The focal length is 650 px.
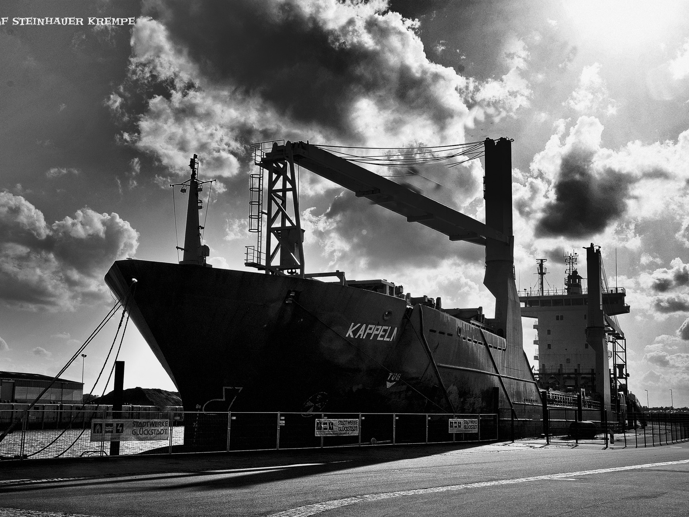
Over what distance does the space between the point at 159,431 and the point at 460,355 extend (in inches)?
493

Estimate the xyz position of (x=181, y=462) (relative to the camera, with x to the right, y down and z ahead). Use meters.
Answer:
(-3.19, 3.99, 12.68)

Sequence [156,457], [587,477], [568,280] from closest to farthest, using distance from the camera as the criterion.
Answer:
1. [587,477]
2. [156,457]
3. [568,280]

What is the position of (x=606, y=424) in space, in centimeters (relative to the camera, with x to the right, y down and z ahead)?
(902, 572, 2267)

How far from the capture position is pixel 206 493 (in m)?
8.32

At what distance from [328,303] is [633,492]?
9.89 m

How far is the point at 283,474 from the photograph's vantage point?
10.8m

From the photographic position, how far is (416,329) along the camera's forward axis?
2056 centimetres

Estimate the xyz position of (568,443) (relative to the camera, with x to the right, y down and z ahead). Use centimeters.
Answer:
(760, 627, 2238)

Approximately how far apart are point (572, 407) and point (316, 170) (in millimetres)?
24336

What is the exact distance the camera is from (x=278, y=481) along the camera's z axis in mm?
9699

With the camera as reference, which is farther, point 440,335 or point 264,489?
point 440,335

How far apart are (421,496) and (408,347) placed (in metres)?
12.1

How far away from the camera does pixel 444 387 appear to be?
72.6 feet

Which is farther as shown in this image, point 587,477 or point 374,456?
point 374,456

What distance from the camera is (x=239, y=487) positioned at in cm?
894

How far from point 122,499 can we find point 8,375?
2280 inches

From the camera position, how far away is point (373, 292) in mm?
18759

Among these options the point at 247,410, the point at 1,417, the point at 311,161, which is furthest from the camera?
the point at 1,417

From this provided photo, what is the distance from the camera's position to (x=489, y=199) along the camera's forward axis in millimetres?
29500

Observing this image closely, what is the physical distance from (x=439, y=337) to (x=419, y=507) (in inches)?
593

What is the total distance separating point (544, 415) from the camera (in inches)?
962
